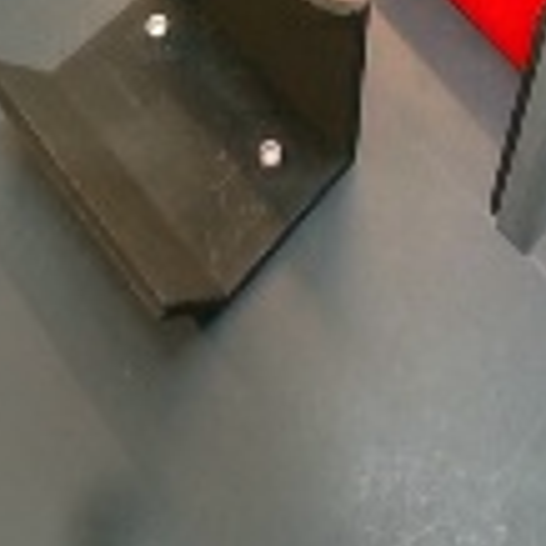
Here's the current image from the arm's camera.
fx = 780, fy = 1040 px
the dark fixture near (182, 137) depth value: 0.340 m
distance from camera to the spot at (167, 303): 0.279 m
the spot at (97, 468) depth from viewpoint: 0.297 m
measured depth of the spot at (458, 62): 0.359 m
